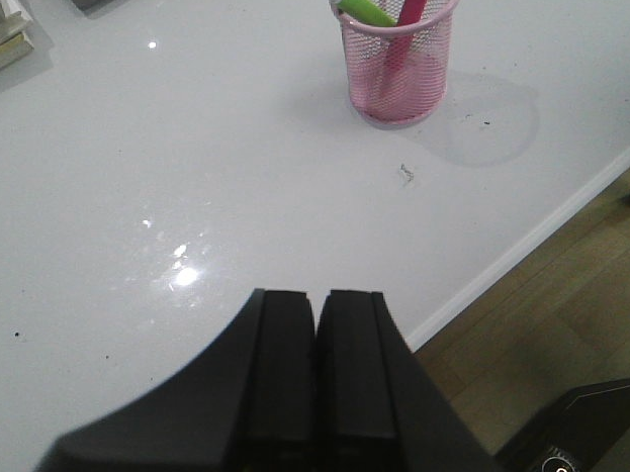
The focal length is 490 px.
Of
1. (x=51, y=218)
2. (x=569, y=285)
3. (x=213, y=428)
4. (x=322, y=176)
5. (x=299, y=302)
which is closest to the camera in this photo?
(x=213, y=428)

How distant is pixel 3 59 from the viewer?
511mm

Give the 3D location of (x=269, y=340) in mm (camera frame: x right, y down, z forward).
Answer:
(-9, 20, 97)

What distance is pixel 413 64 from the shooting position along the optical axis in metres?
0.341

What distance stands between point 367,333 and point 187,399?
0.039 metres

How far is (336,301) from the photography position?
0.366 feet

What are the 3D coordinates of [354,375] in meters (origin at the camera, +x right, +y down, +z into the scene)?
(0.007, 0.023, 0.084)

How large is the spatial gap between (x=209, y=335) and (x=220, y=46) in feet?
0.929

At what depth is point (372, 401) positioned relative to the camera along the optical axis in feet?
0.255

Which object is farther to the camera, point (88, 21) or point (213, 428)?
point (88, 21)

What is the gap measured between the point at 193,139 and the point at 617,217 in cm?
101.0

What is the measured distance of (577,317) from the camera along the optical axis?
1.013 m

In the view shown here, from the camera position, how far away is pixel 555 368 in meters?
0.980

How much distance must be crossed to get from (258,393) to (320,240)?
0.939 feet

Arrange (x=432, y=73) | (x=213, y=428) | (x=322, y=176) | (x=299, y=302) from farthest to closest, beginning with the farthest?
(x=322, y=176) → (x=432, y=73) → (x=299, y=302) → (x=213, y=428)

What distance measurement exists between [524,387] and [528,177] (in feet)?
2.450

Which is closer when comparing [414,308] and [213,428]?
[213,428]

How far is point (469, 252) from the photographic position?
34.1 cm

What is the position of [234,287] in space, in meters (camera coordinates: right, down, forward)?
(-0.059, 0.037, 0.361)

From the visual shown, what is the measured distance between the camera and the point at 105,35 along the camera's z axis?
513mm

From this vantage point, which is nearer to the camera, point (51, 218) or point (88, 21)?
point (51, 218)

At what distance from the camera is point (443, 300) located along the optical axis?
33.0 cm

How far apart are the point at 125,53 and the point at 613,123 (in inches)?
17.44
